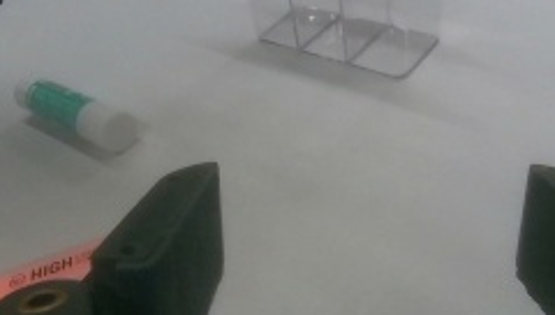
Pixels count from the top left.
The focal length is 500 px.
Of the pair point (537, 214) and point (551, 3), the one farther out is point (551, 3).
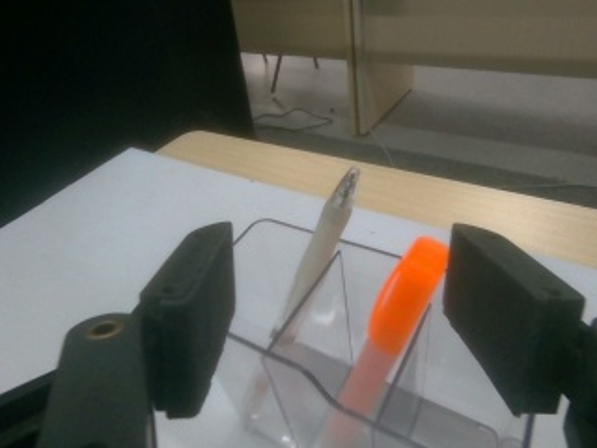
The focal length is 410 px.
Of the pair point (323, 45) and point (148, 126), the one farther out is point (323, 45).
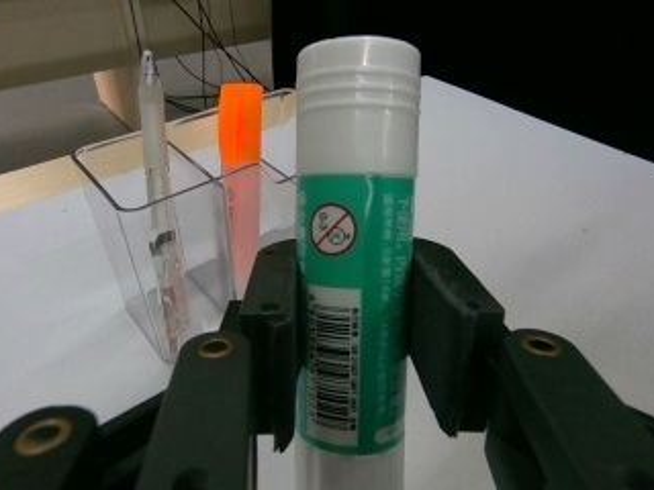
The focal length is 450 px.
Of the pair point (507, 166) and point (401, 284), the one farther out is point (507, 166).
